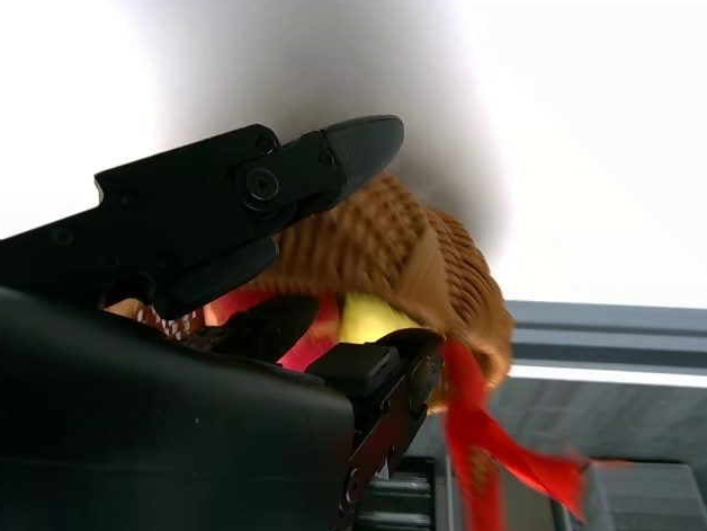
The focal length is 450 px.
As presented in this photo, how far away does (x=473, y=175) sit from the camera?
25.0 centimetres

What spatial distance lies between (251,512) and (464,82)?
193mm

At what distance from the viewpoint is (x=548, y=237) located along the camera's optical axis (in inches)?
11.34

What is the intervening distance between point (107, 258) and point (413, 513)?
2.974 metres

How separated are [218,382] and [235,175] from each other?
0.039m

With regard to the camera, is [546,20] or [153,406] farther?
[546,20]

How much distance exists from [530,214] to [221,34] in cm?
19.7

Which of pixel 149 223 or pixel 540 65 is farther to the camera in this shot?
pixel 540 65

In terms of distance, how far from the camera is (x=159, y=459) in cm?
6.3

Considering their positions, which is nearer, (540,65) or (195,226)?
(195,226)

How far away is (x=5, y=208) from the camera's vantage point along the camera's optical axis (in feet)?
1.011

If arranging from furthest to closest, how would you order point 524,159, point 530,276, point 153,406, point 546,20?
point 530,276 > point 524,159 > point 546,20 > point 153,406

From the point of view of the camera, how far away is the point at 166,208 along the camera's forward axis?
77 mm

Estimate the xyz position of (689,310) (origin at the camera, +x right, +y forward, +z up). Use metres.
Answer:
(0.269, 0.348, -0.036)

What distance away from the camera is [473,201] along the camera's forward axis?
26.7 cm

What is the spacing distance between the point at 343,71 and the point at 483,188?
0.347ft

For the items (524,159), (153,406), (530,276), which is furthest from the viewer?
(530,276)

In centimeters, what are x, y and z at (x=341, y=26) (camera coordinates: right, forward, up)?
(-0.5, 18.7, 10.1)

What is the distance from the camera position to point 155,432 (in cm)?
6.3

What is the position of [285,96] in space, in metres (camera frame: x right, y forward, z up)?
(-0.033, 0.217, 0.083)

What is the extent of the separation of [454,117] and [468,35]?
41 millimetres

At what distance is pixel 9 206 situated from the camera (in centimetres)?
30.6

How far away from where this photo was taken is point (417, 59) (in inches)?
7.73
